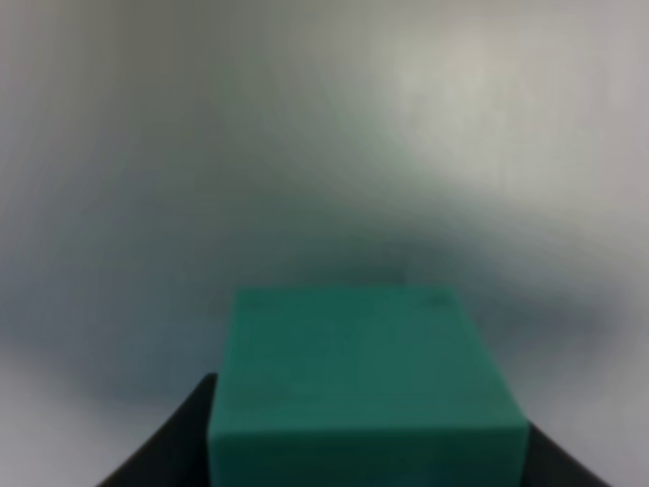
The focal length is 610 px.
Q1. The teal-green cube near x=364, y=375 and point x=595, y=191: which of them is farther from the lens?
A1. Point x=595, y=191

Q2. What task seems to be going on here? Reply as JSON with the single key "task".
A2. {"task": "holding or moving a teal block"}

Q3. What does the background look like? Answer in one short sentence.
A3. It is a plain, very blurry greyish area with darker shadowy patches.

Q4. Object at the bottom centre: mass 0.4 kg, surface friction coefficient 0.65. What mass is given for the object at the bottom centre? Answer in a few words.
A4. 0.4 kg

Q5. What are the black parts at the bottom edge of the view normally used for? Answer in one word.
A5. Gripping

